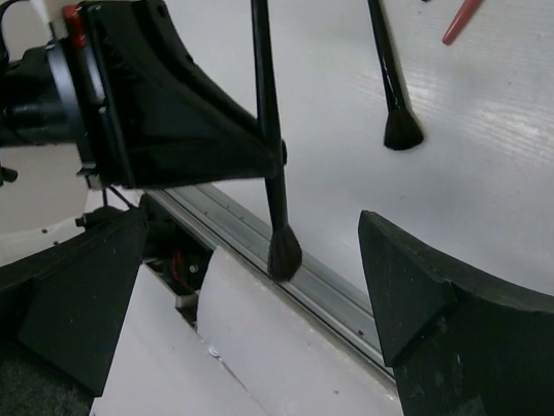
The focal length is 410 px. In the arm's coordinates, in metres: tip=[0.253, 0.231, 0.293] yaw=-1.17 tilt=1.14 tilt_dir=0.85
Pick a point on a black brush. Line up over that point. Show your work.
Black brush: at (404, 134)
Spot straight below the gripper: (479, 210)
Error right in the picture ≈ -0.061 m
Error up in the picture ≈ 0.071 m
Picture right, in the arm's axes = (cos(yaw), sin(yaw)) = (cos(-1.17), sin(-1.17)) = (0.390, -0.921)
Picture up, in the arm's axes = (-sin(yaw), cos(yaw)) = (0.921, 0.390)
Move = error right * picture right + error up * picture up = -0.061 * (0.390, -0.921) + 0.071 * (0.921, 0.390) = (0.042, 0.084) m
Goal = tip + move = (0.253, 0.231) + (0.042, 0.084) = (0.295, 0.315) m
Length of the move = sqrt(0.042^2 + 0.084^2) = 0.094 m
Lined up already (within 0.02 m)? 0.094 >= 0.02, so no
